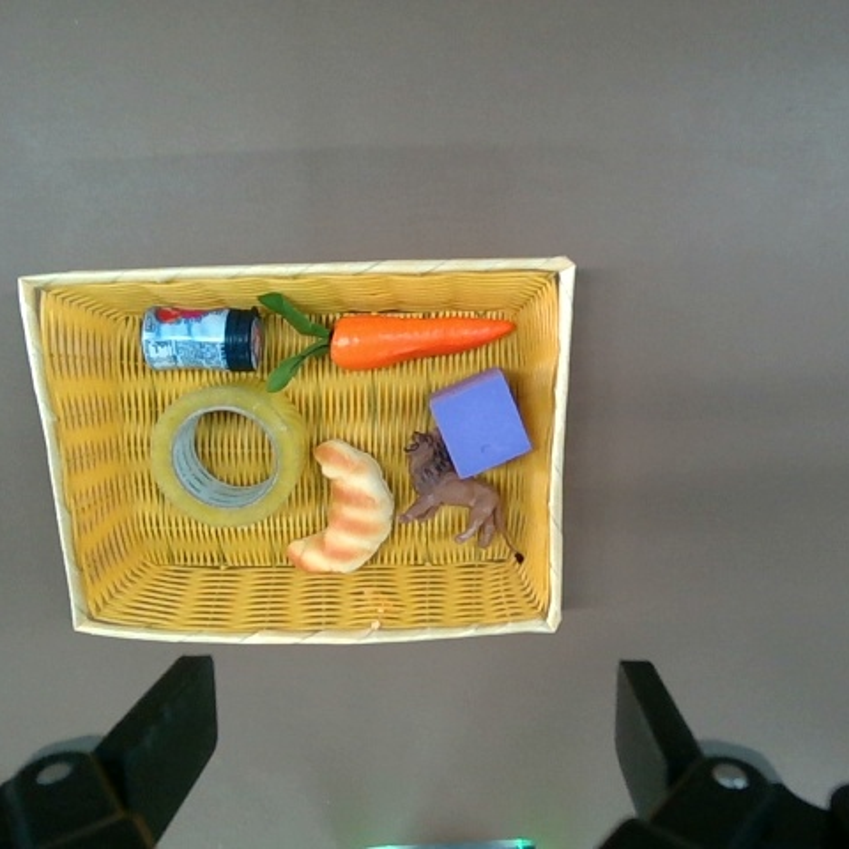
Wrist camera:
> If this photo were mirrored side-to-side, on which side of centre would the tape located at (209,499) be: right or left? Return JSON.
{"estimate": "right"}
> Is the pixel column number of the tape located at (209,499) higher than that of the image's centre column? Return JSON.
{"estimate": "no"}
